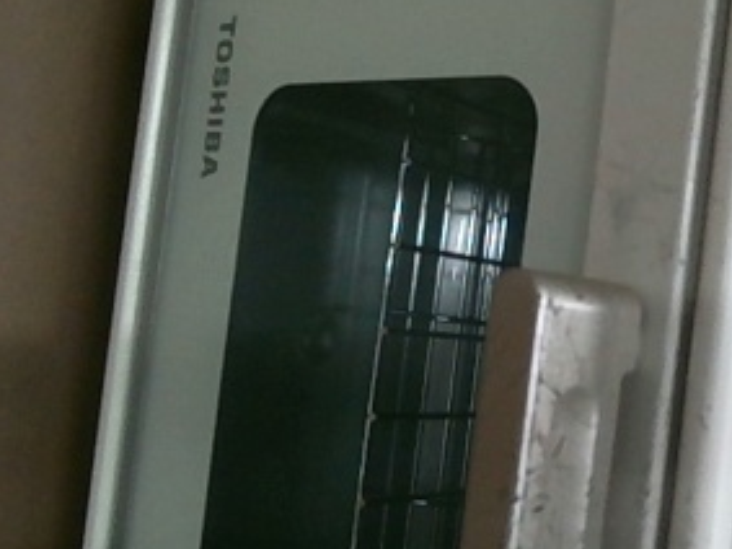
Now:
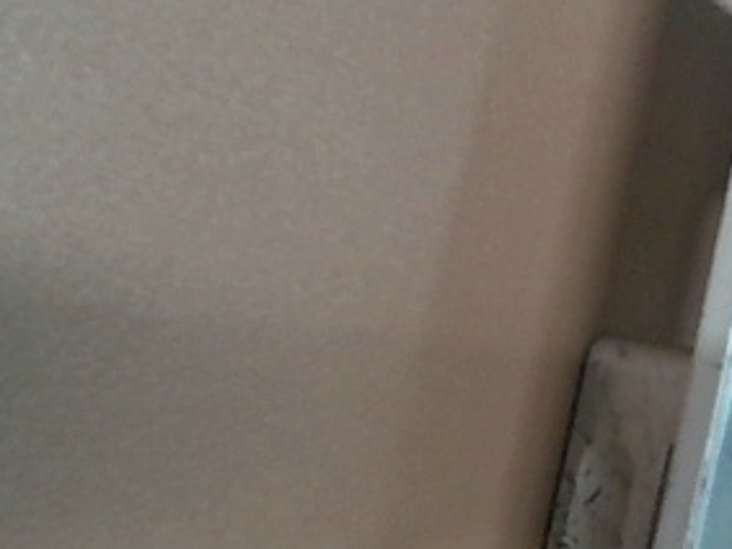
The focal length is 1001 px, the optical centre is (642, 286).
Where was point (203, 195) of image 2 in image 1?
out of view
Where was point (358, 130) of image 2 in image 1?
out of view
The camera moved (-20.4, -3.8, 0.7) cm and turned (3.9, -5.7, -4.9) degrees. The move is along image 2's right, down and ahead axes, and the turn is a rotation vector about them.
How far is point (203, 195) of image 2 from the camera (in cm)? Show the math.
In image 1: out of view, so can't triangulate
Estimated depth ≈ 11.4 cm
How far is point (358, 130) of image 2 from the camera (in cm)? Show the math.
In image 1: out of view, so can't triangulate
Estimated depth ≈ 13.0 cm
